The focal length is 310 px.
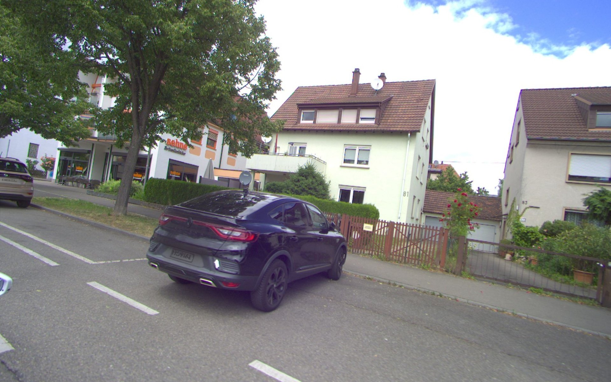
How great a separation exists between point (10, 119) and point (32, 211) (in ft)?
41.4

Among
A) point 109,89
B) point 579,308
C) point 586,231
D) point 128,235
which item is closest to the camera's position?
point 579,308

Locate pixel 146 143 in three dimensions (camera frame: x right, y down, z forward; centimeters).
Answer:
(-679, -227, 1327)

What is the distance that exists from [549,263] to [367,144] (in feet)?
40.6

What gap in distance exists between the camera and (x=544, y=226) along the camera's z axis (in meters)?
14.5

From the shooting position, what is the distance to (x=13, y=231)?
6808 mm

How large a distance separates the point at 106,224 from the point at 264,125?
6425 mm

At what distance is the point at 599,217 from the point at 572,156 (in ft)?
21.9

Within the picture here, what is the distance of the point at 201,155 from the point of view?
86.7 feet

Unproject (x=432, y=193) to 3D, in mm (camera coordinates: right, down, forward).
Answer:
(11876, -589, 29669)

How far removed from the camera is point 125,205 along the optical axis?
1062cm

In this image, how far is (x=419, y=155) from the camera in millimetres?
22039

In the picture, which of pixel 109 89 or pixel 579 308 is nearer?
pixel 579 308

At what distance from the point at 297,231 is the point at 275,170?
16876 millimetres

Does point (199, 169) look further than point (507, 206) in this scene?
Yes

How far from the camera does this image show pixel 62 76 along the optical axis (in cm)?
1067

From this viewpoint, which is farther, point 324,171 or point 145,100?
point 324,171

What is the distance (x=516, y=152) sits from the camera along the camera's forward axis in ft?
70.5

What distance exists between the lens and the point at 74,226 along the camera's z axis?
8585mm

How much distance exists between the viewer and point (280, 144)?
24.4m

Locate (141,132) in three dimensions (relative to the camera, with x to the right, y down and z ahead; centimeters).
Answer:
(-555, -215, 1054)

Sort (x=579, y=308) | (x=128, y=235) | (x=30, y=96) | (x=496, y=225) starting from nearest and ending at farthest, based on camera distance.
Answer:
(x=579, y=308) → (x=128, y=235) → (x=30, y=96) → (x=496, y=225)

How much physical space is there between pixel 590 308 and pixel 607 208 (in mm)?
6834
